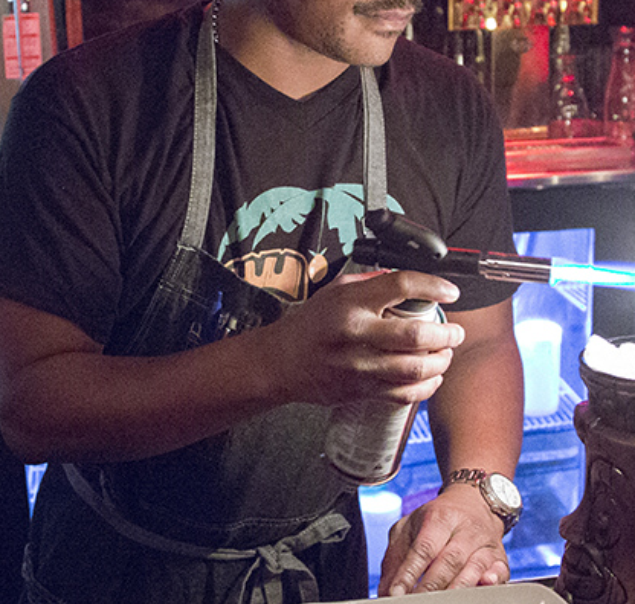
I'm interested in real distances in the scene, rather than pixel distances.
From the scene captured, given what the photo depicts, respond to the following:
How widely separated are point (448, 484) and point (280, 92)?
0.58 meters

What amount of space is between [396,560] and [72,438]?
1.40ft

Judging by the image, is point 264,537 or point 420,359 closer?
point 420,359

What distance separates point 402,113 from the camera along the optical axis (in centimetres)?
155

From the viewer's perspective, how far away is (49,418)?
4.20 feet

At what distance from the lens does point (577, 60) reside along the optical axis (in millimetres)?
3147

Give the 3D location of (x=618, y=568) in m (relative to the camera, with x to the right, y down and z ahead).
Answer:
(0.28, 0.24, 0.98)

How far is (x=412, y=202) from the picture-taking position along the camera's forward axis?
154 centimetres

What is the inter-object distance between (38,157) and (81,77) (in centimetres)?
13

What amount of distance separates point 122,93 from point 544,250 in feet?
5.35

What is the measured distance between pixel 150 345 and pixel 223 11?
1.58 feet

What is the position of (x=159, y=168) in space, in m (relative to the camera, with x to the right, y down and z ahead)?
(-0.21, -0.18, 1.43)

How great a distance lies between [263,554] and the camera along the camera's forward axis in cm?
152

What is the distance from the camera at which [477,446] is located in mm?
1424

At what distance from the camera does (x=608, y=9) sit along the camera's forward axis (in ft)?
10.4

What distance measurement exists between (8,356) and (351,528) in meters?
0.62

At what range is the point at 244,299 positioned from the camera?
1420 mm

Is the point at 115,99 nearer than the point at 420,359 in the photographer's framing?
No

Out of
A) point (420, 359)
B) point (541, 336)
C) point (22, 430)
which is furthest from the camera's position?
point (541, 336)

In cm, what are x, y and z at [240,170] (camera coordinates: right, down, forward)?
(-10, -18, 145)

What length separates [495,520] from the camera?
1202 mm

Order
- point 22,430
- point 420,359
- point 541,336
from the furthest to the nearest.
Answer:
point 541,336 > point 22,430 > point 420,359

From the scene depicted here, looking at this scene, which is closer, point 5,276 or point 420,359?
point 420,359
